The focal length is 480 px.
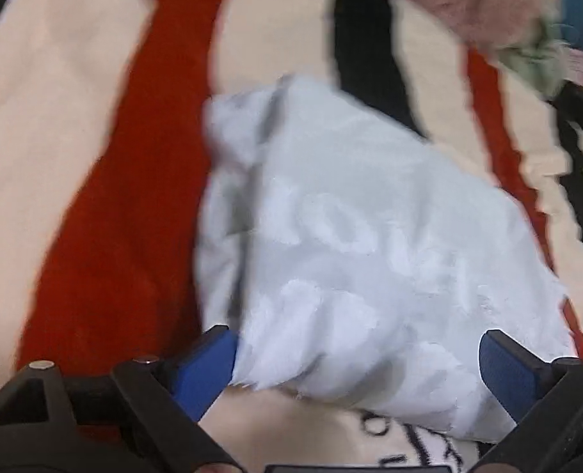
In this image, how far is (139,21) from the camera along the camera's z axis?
0.294 m

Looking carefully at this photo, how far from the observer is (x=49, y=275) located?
0.184 m

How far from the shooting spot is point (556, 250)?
18.94 inches

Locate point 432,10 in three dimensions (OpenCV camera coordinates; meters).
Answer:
(0.320, -0.534, 0.999)

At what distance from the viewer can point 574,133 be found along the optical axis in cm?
70.0

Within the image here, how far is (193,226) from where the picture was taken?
0.234 m

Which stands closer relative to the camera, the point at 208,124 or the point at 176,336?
the point at 176,336

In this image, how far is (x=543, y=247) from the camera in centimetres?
45.3

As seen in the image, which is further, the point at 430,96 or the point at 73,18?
the point at 430,96

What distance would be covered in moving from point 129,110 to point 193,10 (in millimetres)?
148

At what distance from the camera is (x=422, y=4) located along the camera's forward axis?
98.7 cm

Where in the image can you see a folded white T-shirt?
(354, 252)

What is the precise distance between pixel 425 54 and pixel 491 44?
79.1cm

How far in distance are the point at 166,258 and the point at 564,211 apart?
541mm

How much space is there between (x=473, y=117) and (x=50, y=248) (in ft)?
1.605

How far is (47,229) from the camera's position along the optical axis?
0.635 feet

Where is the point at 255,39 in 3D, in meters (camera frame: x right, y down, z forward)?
(-0.034, -0.166, 0.383)

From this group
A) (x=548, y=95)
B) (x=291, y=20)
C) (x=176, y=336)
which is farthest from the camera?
(x=548, y=95)
